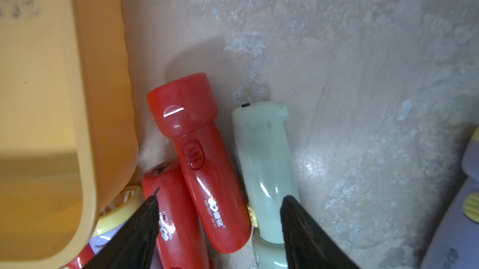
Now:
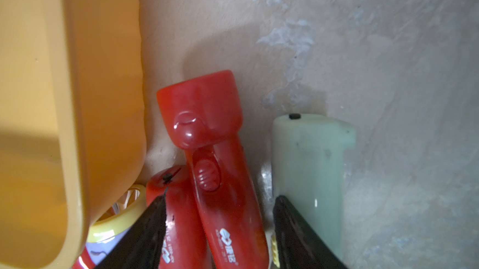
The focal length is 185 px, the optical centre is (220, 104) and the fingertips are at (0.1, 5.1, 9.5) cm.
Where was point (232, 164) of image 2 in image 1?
[212, 145]
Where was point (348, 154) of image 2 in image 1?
[302, 129]
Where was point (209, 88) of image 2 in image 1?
[188, 86]
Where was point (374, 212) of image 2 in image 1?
[327, 172]
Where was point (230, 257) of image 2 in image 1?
[218, 222]
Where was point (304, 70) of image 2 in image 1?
[261, 68]
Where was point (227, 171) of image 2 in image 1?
[208, 151]
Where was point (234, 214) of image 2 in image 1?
[218, 185]
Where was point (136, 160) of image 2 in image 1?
[131, 160]
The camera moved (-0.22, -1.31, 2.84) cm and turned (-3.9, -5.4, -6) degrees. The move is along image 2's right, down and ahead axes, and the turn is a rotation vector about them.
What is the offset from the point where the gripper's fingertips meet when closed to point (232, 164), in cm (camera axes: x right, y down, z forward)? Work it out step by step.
In image 1: (212, 145)
Lens distortion: small
Corrected for the turn = (212, 145) rotated by (3.9, 5.4, 6) degrees = (226, 132)
Parallax in y = 132 − 164 = -32 px
Pixels from centre = 132 − 104 = 28 px
Depth = (focal length × move down − pixels from centre × move ahead) / parallax = (185 × (-1.31) − 28 × 2.84) / (-32) = (-242.35 − 79.52) / (-32) = -321.87 / (-32) = 10.1 cm
Right of the camera ≈ 0.6 cm
Down from the camera ≈ 3.1 cm
Offset = (right, down, depth) − fingertips = (0.6, 3.1, 10.1) − (0.1, 5.1, 9.5) = (0.5, -2.0, 0.6) cm
Would closing now pinch that exact spot? maybe
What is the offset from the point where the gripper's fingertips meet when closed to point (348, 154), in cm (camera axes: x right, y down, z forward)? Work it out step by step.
In image 1: (302, 129)
Lens distortion: small
Corrected for the turn = (302, 129) rotated by (3.9, 5.4, 6) degrees = (320, 127)
Parallax in x = 320 − 348 = -28 px
Pixels from centre = 320 − 220 = 100 px
Depth = (focal length × move right − pixels from centre × move ahead) / parallax = (185 × (-0.22) − 100 × 2.84) / (-28) = (-40.7 − 284) / (-28) = -324.7 / (-28) = 11.6 cm
Right of the camera ≈ 8.0 cm
Down from the camera ≈ 2.9 cm
Offset = (right, down, depth) − fingertips = (8.0, 2.9, 11.6) − (0.1, 5.1, 9.5) = (7.9, -2.2, 2.1) cm
Would closing now pinch that exact spot? no
